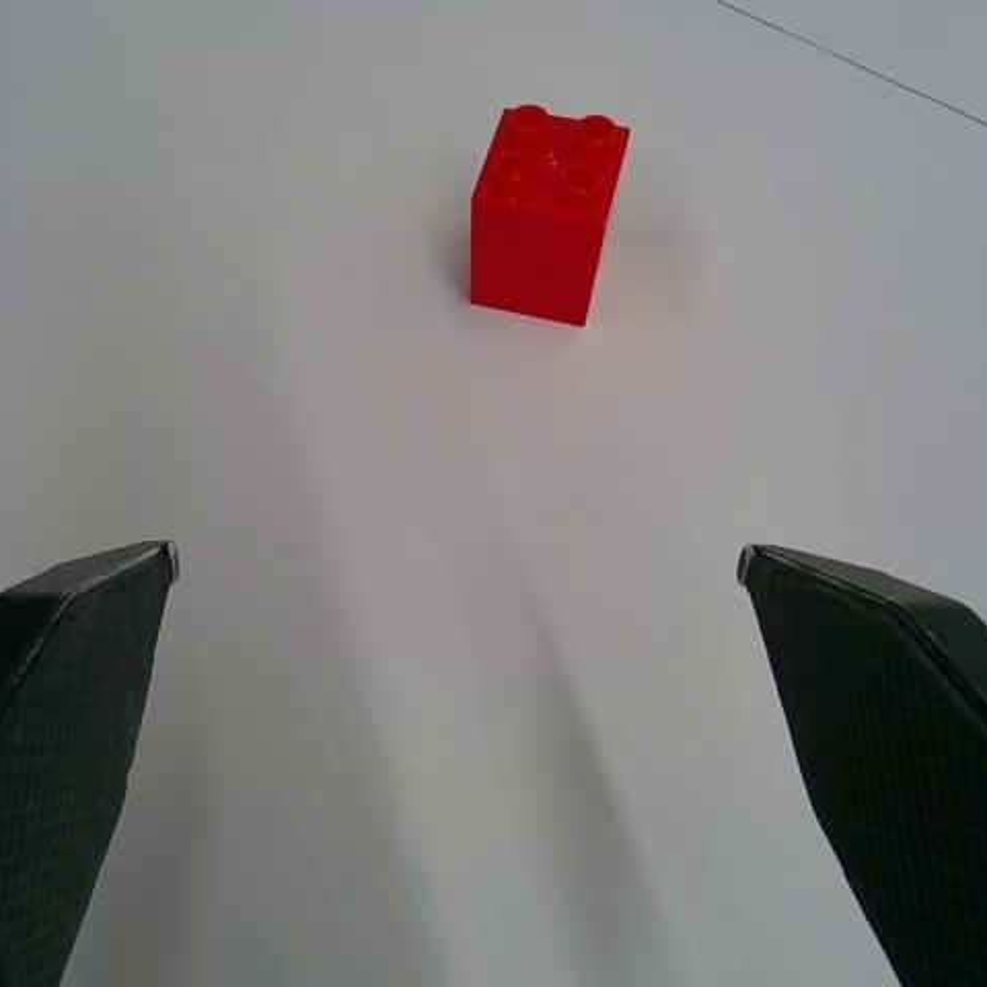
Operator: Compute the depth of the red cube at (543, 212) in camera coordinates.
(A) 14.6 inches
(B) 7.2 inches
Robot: B
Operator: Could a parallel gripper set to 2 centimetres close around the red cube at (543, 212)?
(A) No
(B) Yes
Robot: A
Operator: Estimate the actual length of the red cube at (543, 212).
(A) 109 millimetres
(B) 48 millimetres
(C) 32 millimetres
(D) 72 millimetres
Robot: B
